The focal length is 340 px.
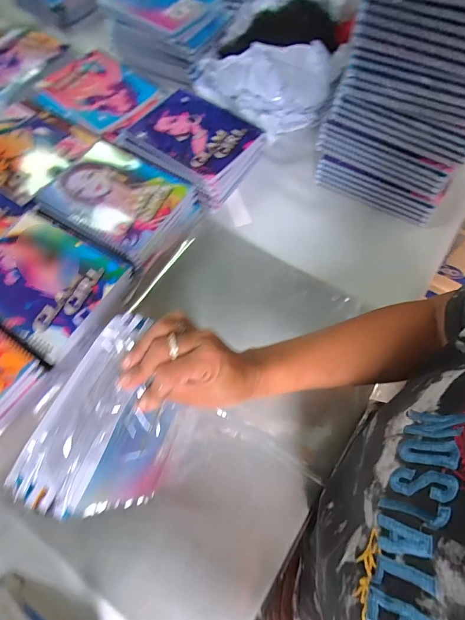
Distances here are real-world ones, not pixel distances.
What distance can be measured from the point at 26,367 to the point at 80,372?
19.3 cm

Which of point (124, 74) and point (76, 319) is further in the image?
point (124, 74)

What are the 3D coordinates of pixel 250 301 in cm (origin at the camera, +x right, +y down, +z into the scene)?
(2.8, -1.3, 54.0)

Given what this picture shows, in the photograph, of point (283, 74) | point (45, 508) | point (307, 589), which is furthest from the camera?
point (283, 74)

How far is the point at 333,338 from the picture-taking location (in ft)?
1.099

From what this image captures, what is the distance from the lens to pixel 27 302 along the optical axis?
0.463 m

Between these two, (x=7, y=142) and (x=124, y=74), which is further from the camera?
(x=124, y=74)

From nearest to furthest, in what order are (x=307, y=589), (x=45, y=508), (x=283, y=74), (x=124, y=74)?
(x=45, y=508), (x=307, y=589), (x=283, y=74), (x=124, y=74)

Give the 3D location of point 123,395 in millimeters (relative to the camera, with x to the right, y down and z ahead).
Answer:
(-88, 69, 277)

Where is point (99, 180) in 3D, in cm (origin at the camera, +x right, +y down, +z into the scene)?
(-21.2, -20.6, 54.7)

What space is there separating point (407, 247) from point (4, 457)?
657 millimetres

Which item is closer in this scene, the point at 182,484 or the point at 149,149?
the point at 182,484

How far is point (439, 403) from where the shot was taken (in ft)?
0.796

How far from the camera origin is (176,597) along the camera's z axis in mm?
380

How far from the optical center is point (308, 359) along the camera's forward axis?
324mm

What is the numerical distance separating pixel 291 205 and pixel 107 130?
13.76 inches

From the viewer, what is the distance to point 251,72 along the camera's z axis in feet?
1.914

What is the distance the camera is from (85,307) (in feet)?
1.505

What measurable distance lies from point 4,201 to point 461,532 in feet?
2.177

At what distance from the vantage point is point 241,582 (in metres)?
0.381

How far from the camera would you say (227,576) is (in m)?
0.386

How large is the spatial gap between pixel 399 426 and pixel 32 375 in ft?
1.364

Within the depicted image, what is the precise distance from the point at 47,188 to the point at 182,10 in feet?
1.434
